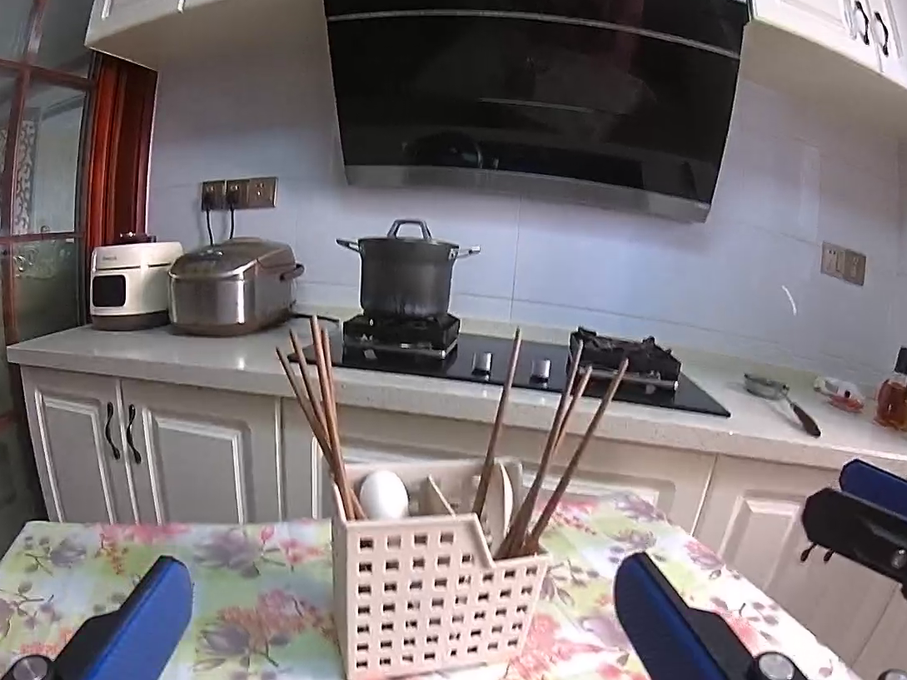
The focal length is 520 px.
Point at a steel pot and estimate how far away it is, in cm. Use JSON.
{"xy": [403, 273], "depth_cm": 96.6}
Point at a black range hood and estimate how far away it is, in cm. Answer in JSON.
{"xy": [551, 62], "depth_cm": 85.9}
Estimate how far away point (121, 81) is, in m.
1.216
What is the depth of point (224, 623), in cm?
39.4
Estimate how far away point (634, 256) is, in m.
1.174
